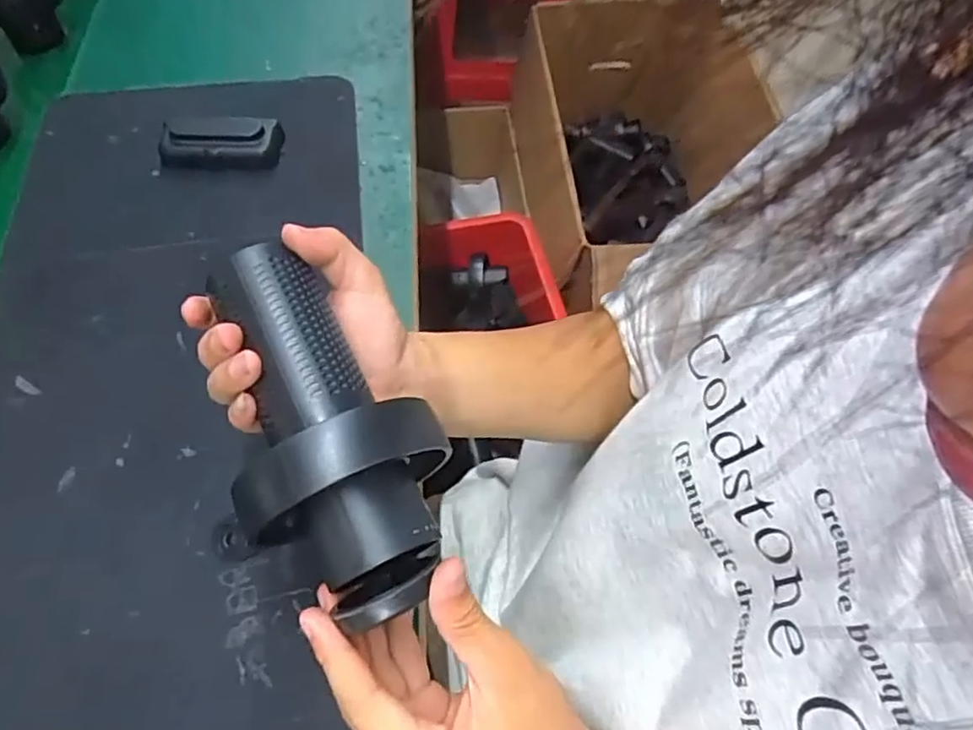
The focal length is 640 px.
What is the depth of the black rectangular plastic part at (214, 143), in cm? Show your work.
Opposite edges: (159, 143), (284, 142)
True size ≈ 11.1 cm
Size in the image = √((284 − 159)² + (143 − 142)²) = 125 px
Distance from the camera = focal length × true size ÷ size in the image = 640 × 11.1 ÷ 125 = 56.8 cm
